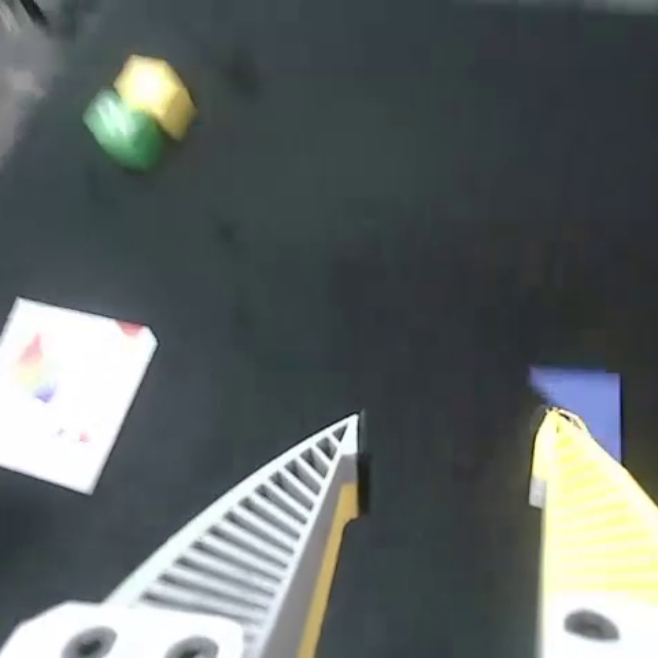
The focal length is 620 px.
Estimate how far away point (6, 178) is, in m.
0.44
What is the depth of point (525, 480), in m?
0.33
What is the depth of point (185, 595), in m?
0.08
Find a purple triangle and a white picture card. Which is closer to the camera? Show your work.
Purple triangle: pixel (583, 398), depth ≈ 32.5 cm
White picture card: pixel (59, 391), depth ≈ 38.5 cm
Comparison: 32.5 < 38.5
Closer to the camera: purple triangle
